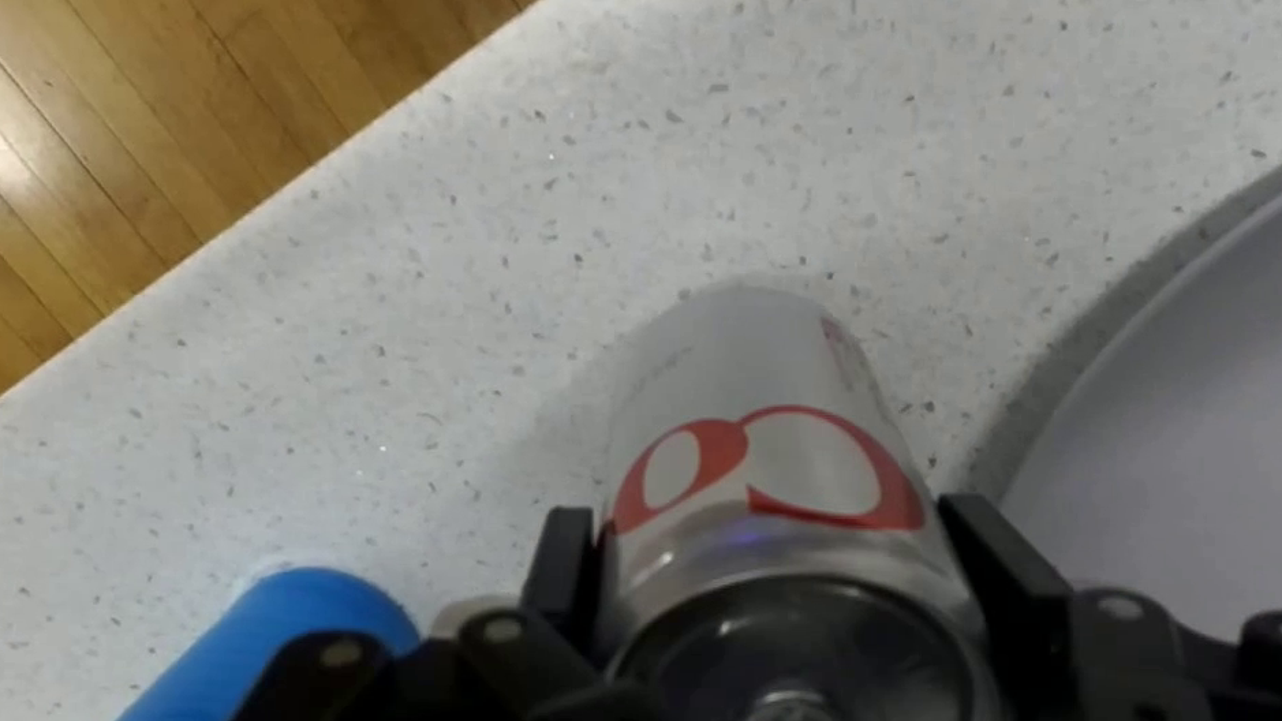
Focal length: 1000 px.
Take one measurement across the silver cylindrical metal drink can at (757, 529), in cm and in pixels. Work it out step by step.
Physical size ≈ 4.9 cm
Edges: (606, 529), (941, 529)
Apparent size = 941 − 606 = 335 px
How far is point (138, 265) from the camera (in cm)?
121.5
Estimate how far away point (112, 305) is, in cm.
124.6
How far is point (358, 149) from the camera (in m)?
0.22
